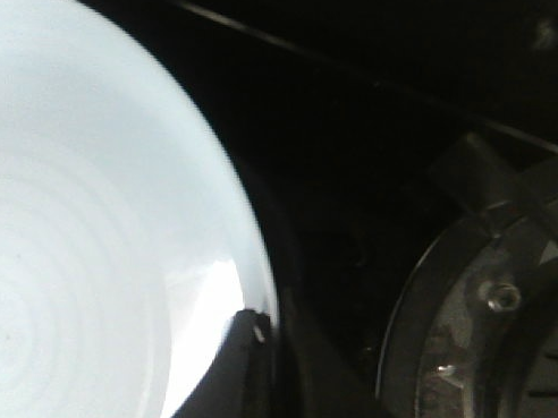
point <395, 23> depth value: 8.0 in
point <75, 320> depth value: 6.0 in
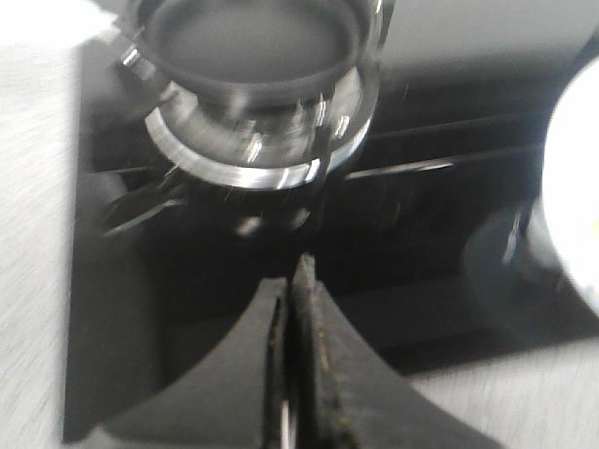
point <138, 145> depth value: 14.3 in
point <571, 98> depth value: 9.6 in
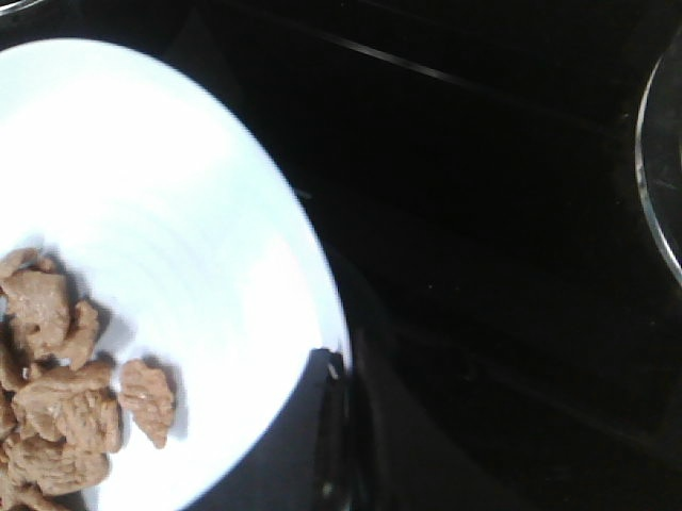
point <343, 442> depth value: 3.2 in
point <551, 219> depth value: 8.0 in
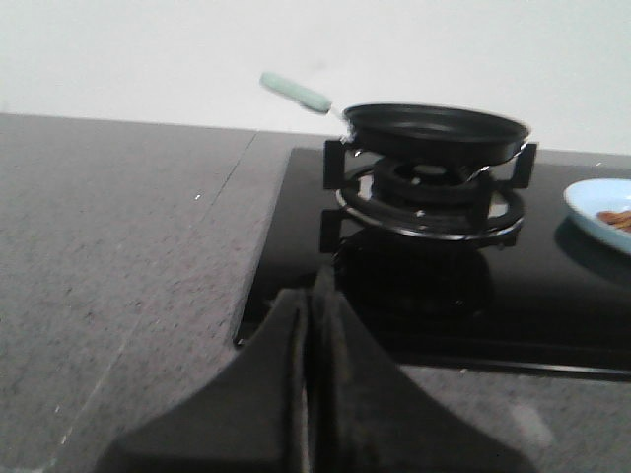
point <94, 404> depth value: 9.1 in
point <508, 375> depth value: 10.4 in
